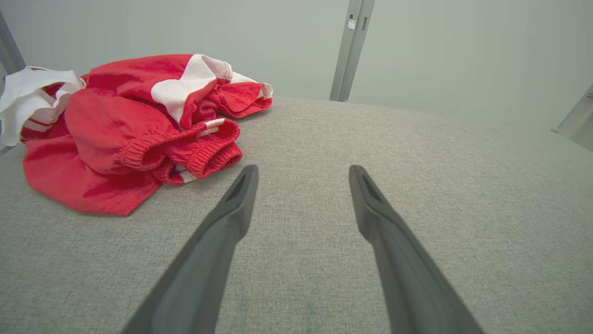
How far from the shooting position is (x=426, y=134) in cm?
37.0

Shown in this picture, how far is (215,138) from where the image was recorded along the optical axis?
0.796 feet

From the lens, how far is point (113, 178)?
197 mm

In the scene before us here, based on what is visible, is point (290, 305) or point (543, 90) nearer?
point (290, 305)

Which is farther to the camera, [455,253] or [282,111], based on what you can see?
[282,111]

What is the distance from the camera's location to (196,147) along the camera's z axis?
0.216m

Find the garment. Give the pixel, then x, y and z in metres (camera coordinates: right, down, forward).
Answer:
[125, 135], at (-0.144, -0.021, 0.190)

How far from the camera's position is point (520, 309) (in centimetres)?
17.3

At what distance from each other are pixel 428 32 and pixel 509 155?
50.5 cm

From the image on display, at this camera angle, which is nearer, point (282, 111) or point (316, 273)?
point (316, 273)

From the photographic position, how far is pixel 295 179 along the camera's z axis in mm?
248

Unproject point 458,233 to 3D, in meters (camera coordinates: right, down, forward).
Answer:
(0.161, 0.072, 0.218)

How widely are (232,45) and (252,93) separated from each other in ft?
1.389

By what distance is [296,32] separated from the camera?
0.656 metres

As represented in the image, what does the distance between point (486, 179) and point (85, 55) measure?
1.022 meters

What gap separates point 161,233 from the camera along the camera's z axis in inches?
7.34

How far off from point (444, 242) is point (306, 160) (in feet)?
0.532

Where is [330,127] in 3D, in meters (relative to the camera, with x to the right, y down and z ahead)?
(0.054, -0.050, 0.347)
